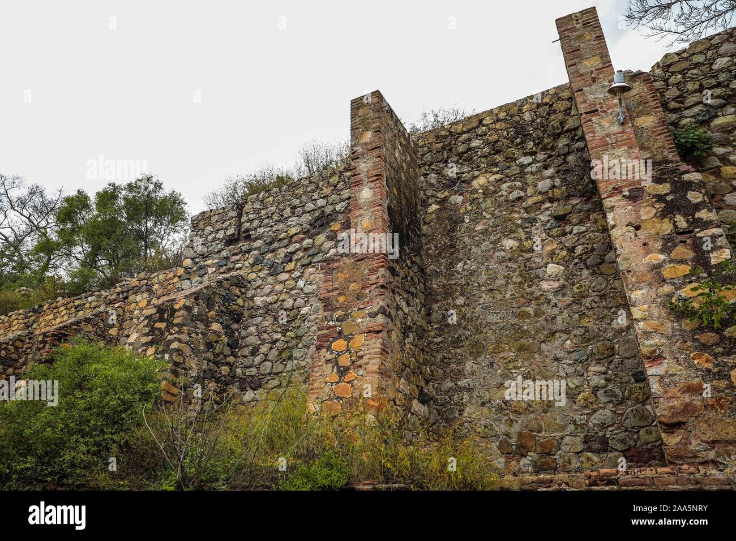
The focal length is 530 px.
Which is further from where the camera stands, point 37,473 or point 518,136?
point 518,136

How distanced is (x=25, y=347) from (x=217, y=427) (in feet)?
15.6

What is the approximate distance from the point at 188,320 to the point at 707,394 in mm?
6548

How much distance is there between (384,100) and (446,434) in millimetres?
4882

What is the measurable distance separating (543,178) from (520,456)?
3.89 meters

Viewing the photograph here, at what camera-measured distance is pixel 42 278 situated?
1616 centimetres

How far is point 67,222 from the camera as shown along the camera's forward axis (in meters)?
17.7

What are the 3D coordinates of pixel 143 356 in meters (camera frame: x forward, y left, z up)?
(7.54, 3.19, -1.23)

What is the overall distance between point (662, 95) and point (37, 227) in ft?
71.3

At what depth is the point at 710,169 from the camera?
6594mm

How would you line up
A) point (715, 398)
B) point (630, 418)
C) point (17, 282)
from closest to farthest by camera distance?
1. point (715, 398)
2. point (630, 418)
3. point (17, 282)

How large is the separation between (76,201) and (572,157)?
16.4 metres

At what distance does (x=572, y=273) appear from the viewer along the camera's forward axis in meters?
6.94

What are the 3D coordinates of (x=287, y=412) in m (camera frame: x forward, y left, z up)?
(5.96, 0.91, -1.60)

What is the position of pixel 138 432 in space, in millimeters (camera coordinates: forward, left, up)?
(5352, 2314, -1639)

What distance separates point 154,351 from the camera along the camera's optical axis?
25.3 ft

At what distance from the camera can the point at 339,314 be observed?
6.66 metres

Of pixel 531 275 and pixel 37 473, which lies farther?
pixel 531 275

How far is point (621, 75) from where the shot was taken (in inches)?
236

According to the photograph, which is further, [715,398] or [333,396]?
[333,396]

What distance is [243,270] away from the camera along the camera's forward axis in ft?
31.7

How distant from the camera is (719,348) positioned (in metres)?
4.66

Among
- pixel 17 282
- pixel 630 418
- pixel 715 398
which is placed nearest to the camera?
pixel 715 398
